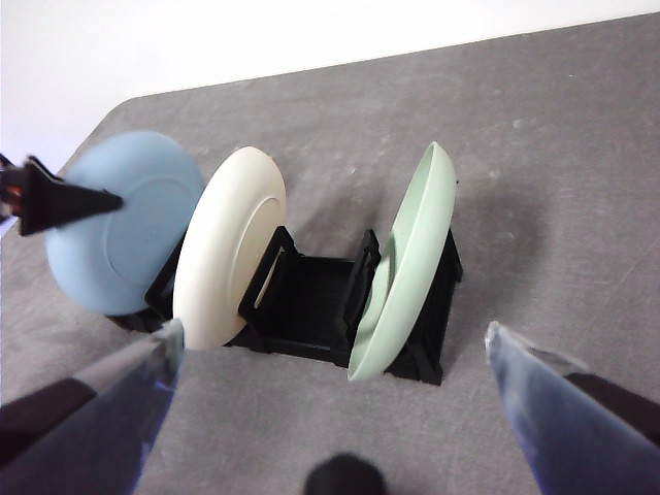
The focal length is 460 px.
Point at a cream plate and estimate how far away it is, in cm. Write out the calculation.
Position in the image: (226, 248)
Endpoints: (189, 349), (263, 153)
Span in pixels = sqrt((263 - 189)^2 + (349 - 153)^2) = 210 px
Actual span: about 17.6 cm
Depth = focal length * actual span / span in pixels = 460 * 17.6 / 210 = 38.6 cm
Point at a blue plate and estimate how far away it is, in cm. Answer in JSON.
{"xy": [125, 222], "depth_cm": 43.2}
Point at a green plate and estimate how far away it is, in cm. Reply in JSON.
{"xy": [407, 268], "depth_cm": 27.1}
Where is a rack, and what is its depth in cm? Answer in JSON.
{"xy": [308, 299], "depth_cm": 50.1}
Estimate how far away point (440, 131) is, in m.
0.602
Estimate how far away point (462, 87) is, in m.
0.641
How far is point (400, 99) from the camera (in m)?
0.676
